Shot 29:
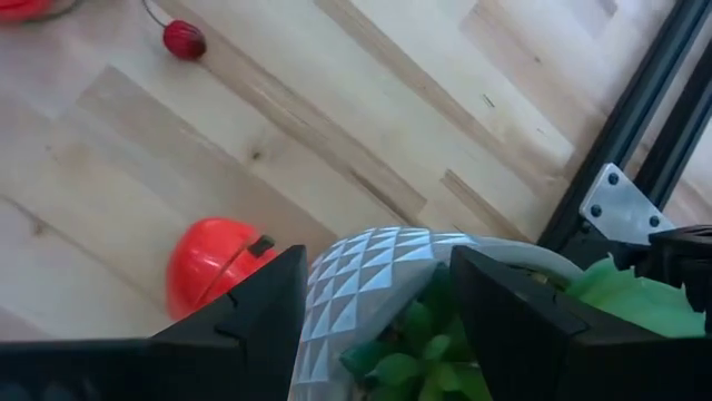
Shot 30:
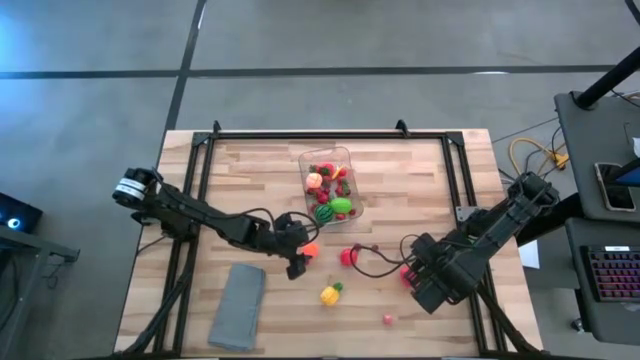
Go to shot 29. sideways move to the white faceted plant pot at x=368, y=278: Left by 0.006 m
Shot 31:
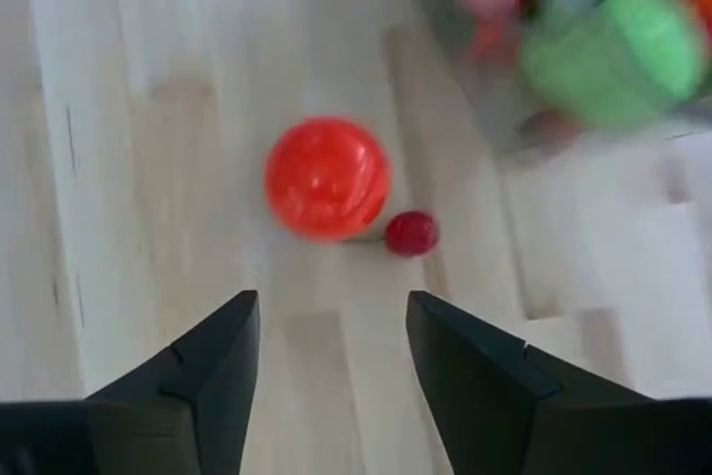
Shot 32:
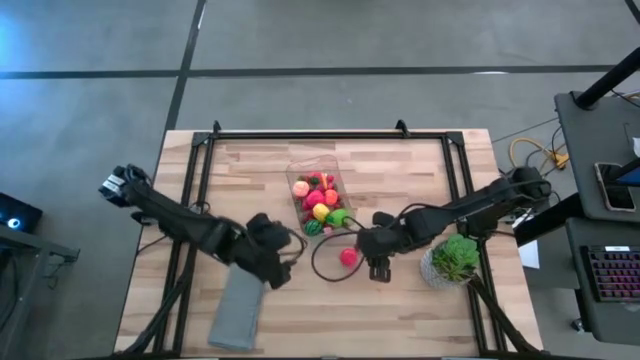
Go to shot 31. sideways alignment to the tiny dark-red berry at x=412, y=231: Right by 0.037 m
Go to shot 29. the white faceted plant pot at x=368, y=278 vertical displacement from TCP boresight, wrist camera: Down by 0.017 m
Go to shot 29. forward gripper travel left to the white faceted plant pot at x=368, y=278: 0.017 m
